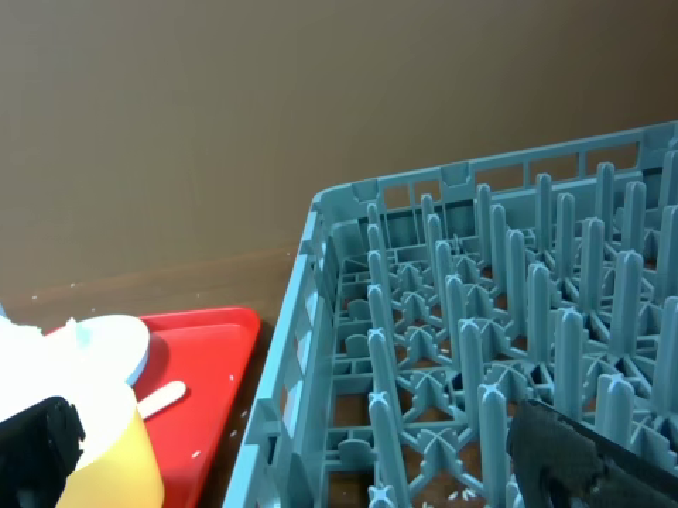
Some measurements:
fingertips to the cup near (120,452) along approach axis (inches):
4.4
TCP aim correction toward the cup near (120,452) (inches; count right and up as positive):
-3.8, -5.3
